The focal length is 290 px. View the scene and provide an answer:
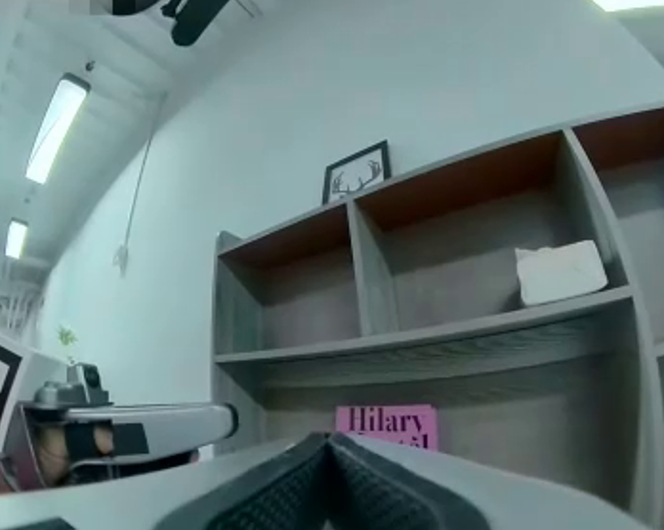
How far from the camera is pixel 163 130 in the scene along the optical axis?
152.6cm

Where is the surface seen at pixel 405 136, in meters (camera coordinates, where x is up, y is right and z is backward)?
(0.271, 0.152, -0.576)

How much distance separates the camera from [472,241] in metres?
0.445

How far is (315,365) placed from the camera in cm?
51.3

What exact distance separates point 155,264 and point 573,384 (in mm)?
1294

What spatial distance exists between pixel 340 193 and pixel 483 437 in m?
0.499

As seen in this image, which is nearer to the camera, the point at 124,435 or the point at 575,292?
the point at 124,435

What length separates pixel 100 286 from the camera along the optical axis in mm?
1454

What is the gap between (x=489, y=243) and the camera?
43.0cm

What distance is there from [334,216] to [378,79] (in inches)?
18.15

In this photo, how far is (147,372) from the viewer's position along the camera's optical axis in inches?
35.39

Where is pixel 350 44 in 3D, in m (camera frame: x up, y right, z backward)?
(0.678, 0.056, -0.783)

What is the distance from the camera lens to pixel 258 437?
0.515 m

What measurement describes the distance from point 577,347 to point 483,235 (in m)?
0.219

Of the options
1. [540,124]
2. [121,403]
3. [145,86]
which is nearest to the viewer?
[540,124]

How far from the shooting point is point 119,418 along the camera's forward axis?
0.415ft

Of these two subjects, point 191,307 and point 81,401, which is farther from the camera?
point 191,307

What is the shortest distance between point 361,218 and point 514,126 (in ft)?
1.111

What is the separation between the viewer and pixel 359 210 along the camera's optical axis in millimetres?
438

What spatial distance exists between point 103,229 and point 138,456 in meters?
2.180

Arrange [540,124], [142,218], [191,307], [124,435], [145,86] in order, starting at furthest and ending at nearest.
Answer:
1. [145,86]
2. [142,218]
3. [191,307]
4. [540,124]
5. [124,435]

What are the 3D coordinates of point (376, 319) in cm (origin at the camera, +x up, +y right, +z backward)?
(-7.3, 6.1, -38.1)

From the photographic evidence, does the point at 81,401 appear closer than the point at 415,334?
Yes
